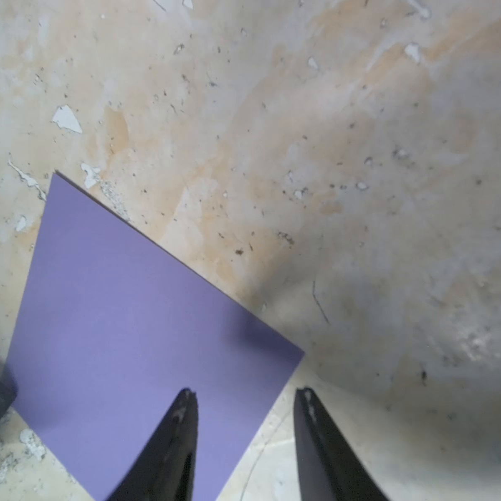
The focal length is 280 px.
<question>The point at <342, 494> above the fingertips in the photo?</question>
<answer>No.</answer>
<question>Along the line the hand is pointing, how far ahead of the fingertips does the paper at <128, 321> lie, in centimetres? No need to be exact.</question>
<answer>4 centimeters.</answer>
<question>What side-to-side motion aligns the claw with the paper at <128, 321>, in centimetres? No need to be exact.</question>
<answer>Left 5 centimeters.</answer>
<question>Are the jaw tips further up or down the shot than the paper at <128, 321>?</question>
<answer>Down.</answer>
